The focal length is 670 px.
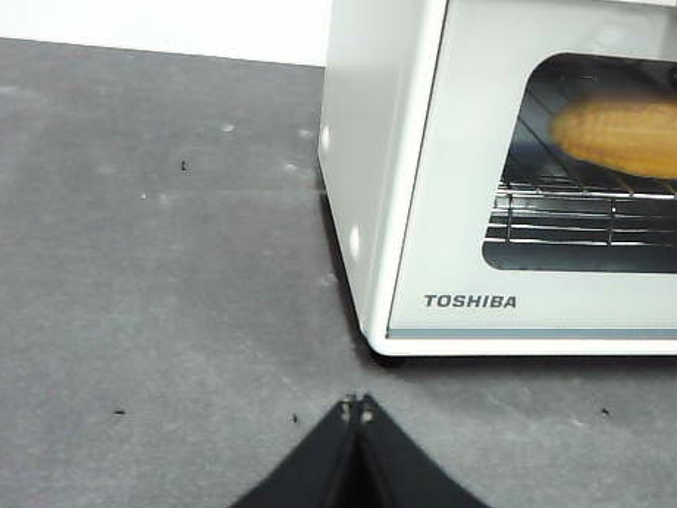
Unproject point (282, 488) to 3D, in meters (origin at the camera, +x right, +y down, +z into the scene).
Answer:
(-0.008, 0.032, 0.091)

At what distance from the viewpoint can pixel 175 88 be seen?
0.61 metres

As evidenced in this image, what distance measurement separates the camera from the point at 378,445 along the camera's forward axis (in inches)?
4.09

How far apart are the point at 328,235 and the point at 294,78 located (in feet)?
1.00

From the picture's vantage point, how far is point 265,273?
374mm

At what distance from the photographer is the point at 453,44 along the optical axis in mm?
218

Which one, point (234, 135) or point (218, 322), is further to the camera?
point (234, 135)

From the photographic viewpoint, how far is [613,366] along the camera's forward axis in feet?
1.10

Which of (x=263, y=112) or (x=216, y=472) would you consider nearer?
(x=216, y=472)

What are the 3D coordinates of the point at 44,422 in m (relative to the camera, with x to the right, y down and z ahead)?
(-0.117, 0.067, 0.268)

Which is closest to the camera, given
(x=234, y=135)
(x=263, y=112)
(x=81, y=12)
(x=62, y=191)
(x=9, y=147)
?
(x=62, y=191)

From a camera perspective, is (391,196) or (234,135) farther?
(234,135)

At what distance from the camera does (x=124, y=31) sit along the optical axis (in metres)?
0.68

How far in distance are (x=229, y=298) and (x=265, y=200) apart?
0.12 m

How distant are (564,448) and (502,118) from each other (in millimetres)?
146

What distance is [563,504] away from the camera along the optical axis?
25.7 centimetres

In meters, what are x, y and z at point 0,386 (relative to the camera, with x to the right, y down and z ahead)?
(-0.141, 0.056, 0.282)

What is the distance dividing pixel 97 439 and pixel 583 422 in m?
0.21

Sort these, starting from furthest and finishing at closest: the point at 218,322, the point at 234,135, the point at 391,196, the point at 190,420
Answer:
the point at 234,135 > the point at 218,322 > the point at 190,420 > the point at 391,196

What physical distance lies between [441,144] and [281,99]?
1.326 ft

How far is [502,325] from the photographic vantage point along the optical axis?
0.29 m

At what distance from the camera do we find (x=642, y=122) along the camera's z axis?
0.805ft

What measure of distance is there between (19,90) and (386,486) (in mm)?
572
